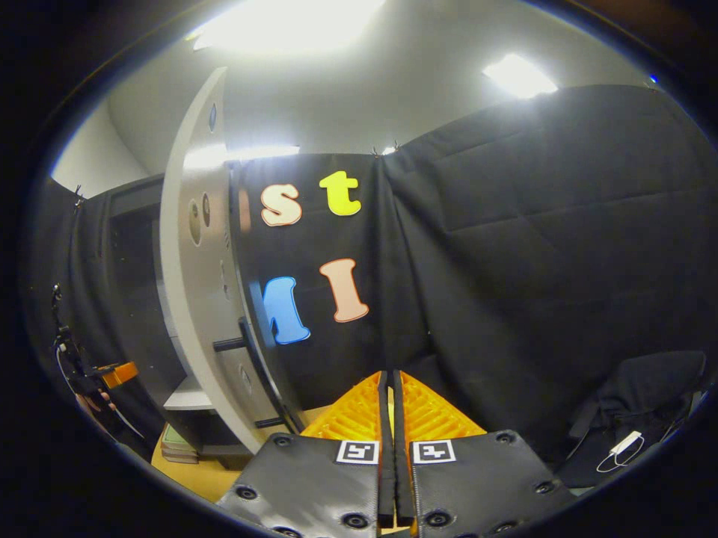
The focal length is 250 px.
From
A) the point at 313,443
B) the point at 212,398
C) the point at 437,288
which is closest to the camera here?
the point at 313,443

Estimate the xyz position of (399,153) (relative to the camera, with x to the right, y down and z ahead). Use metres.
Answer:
(0.192, -0.687, 1.101)

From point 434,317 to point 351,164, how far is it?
0.951 metres

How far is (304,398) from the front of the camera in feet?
2.743

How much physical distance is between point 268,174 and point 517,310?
117.8 centimetres

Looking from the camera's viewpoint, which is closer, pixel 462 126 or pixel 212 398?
pixel 212 398

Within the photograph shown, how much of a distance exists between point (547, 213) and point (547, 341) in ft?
1.582

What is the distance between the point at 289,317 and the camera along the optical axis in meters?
0.877

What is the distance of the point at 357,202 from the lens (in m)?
1.118

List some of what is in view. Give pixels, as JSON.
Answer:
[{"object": "handle", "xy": [245, 342]}]

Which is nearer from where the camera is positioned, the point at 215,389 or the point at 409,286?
the point at 215,389

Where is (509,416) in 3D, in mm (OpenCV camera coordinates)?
(562, 655, 616)

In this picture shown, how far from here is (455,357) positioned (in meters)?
0.847

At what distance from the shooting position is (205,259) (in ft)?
0.655

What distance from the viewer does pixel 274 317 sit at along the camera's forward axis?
33.54 inches

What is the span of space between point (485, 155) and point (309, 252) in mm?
839

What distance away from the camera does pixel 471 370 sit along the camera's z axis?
2.561 feet

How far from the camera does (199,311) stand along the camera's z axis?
0.150m
